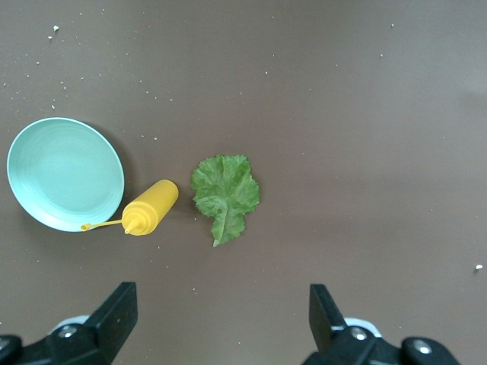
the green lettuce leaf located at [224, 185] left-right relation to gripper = left
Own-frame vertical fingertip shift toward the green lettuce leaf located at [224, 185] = up
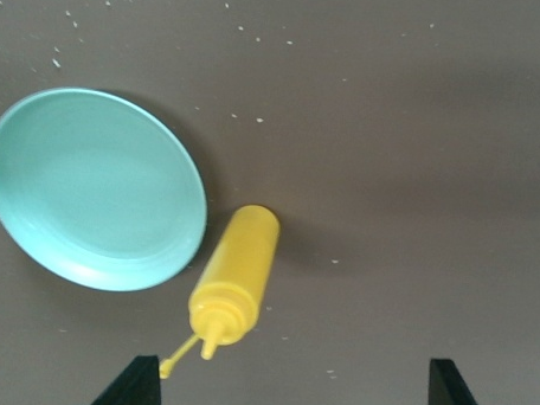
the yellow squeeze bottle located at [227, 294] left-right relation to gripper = left
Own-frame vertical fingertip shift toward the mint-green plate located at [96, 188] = up
